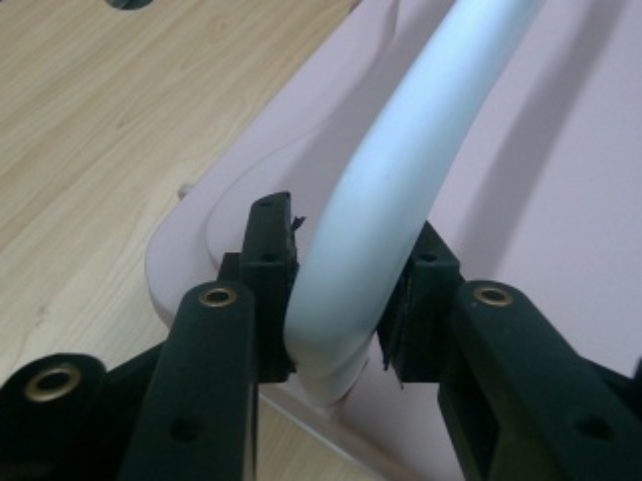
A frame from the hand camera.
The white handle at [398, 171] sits 3.0 inches from the camera.
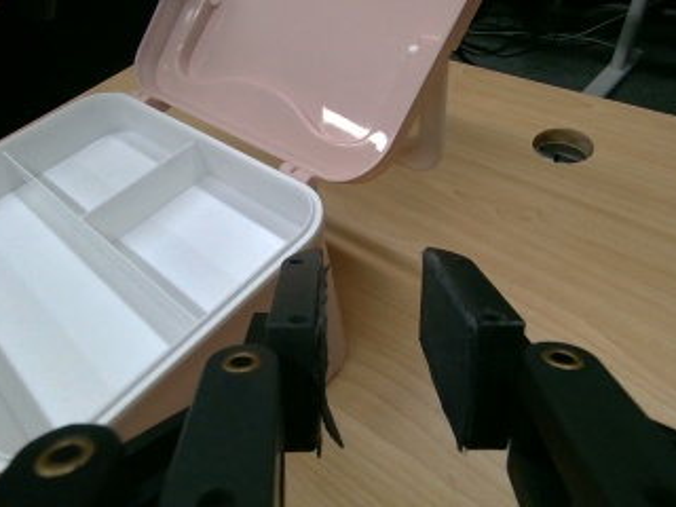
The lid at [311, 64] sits 10.6 inches from the camera.
